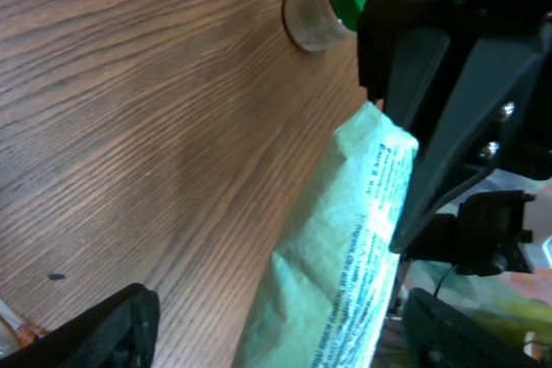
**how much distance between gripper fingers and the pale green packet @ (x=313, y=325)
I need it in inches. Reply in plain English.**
Measured at the fingertips, my distance to the pale green packet @ (x=313, y=325) is 0.7in.

